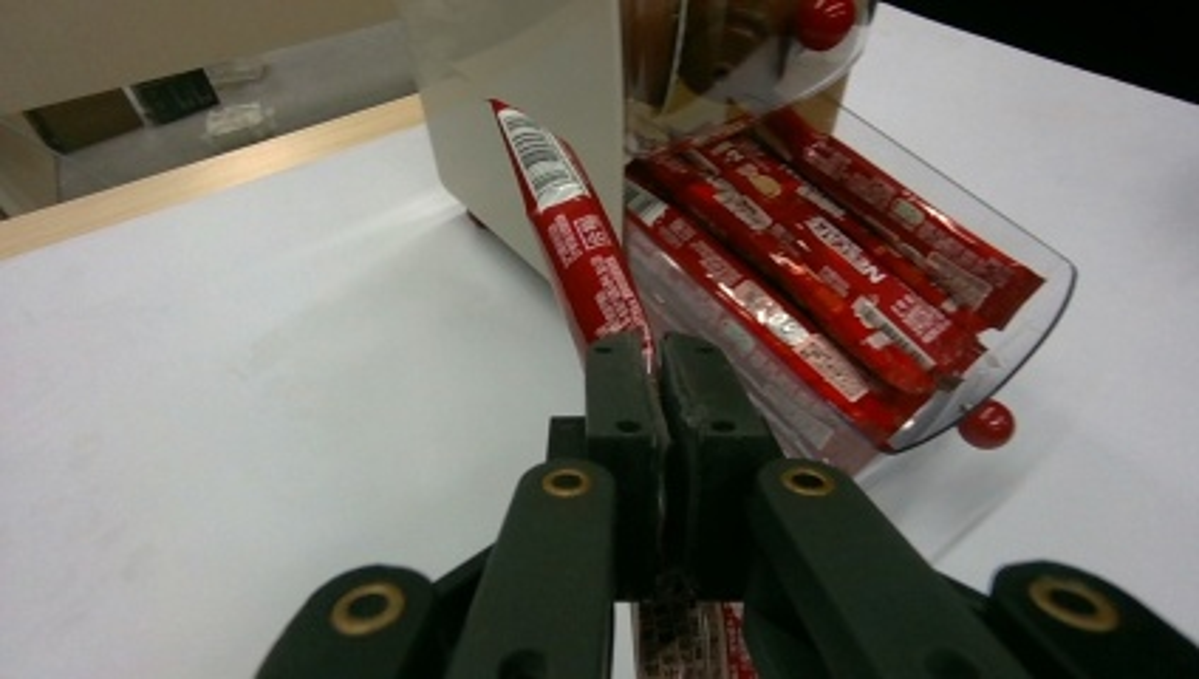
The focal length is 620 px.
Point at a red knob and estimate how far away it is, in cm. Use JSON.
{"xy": [988, 422], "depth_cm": 20.3}
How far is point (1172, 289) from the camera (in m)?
0.30
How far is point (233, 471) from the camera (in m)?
0.24
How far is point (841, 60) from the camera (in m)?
0.23
